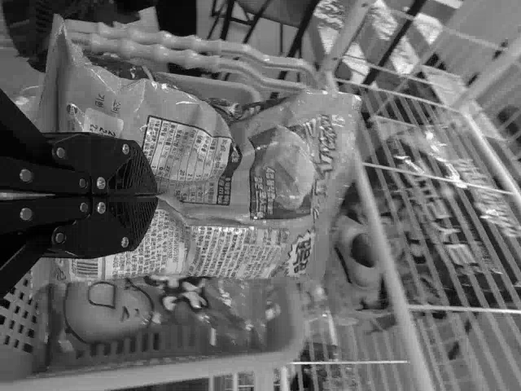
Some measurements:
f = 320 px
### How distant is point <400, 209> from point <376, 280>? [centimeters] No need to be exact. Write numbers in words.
eleven centimetres

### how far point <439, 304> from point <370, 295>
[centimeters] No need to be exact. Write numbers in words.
nine centimetres

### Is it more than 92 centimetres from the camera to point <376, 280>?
no

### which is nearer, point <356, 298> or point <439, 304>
point <439, 304>

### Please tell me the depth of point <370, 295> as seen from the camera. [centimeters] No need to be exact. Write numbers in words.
forty-seven centimetres

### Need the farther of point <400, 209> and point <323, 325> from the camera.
point <323, 325>

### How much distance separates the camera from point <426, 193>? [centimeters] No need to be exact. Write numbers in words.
forty-five centimetres

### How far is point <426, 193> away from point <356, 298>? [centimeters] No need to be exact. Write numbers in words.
nineteen centimetres

